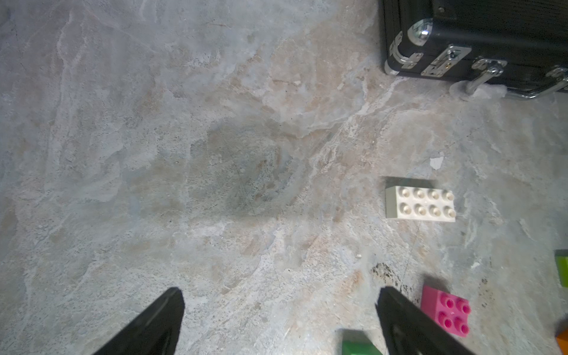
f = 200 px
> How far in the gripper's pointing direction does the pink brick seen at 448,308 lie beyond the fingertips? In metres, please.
About 0.055m
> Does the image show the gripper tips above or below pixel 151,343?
Above
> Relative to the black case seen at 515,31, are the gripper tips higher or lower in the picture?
Lower
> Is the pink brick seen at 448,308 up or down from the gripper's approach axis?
Down
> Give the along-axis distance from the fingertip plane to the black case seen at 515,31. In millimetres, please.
About 182mm
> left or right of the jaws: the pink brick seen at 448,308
Right
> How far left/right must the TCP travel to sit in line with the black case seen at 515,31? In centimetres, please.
Right by 23.9cm
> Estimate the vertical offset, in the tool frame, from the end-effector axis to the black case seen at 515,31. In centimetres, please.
Up by 12.4cm
